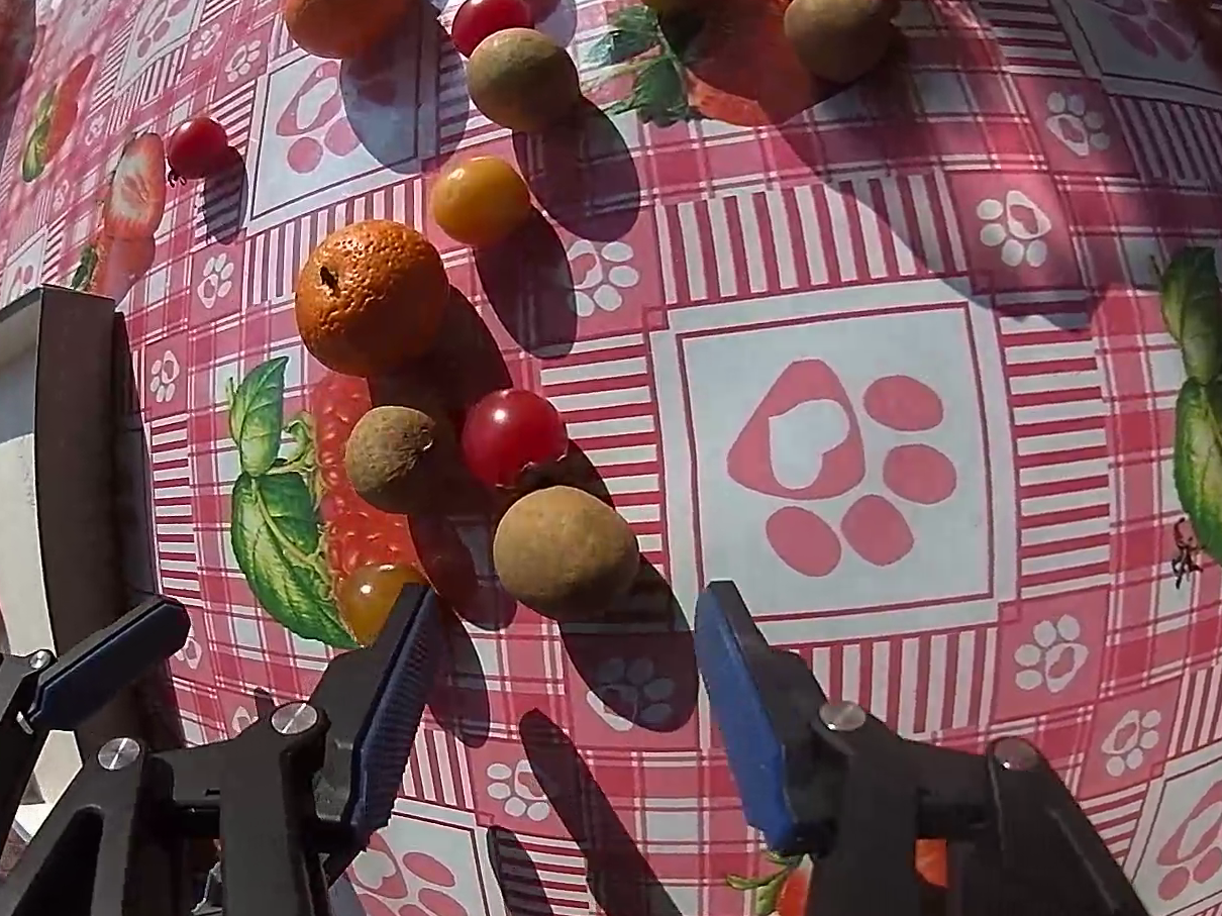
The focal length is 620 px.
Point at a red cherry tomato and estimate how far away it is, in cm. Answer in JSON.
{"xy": [513, 437], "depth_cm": 12.1}
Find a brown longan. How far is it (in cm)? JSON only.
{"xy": [567, 551], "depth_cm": 11.2}
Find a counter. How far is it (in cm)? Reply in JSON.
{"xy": [824, 238], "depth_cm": 11.9}
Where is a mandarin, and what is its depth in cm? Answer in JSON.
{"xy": [372, 296], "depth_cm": 12.2}
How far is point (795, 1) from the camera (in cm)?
10.5
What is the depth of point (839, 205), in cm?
11.8
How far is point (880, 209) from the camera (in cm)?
11.5
